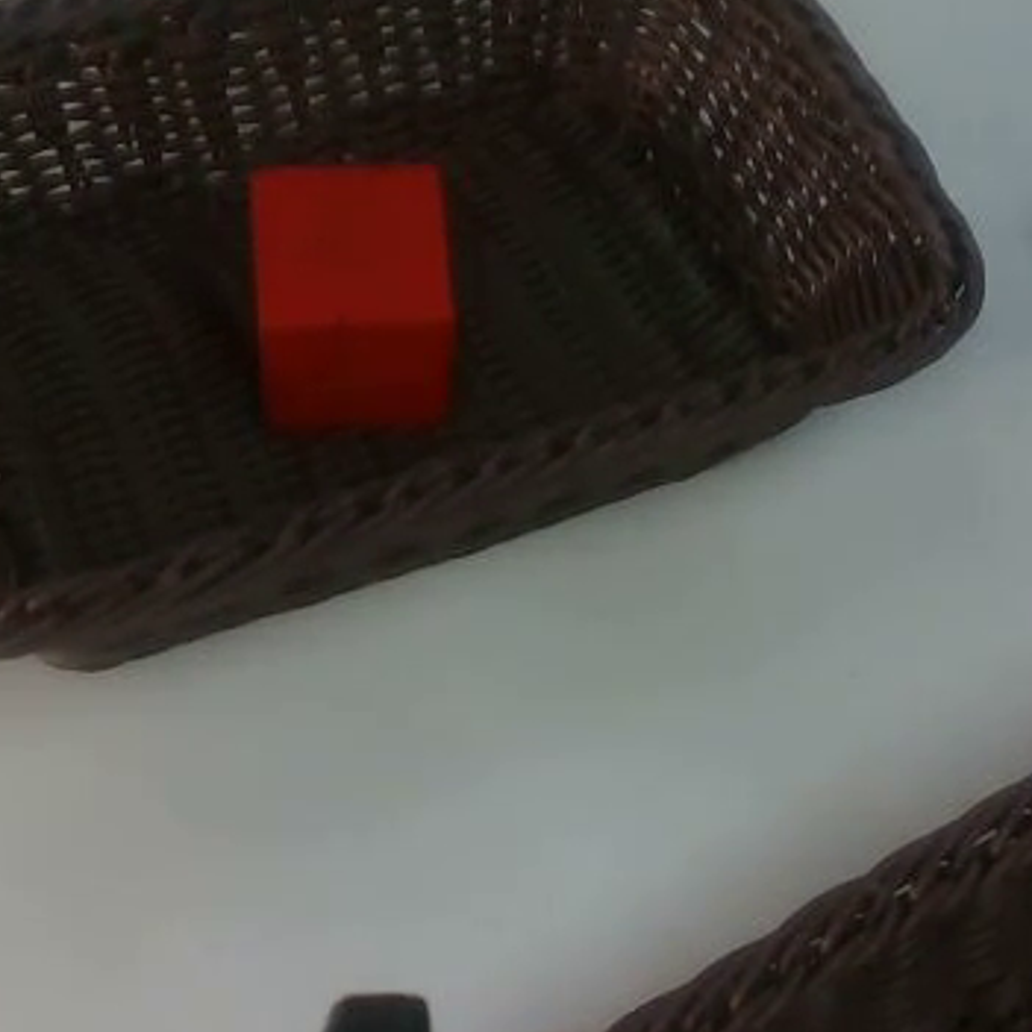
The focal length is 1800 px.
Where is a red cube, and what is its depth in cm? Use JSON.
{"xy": [357, 295], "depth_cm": 44.8}
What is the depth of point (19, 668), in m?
0.470
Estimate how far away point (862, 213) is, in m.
0.487
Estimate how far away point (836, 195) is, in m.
0.496
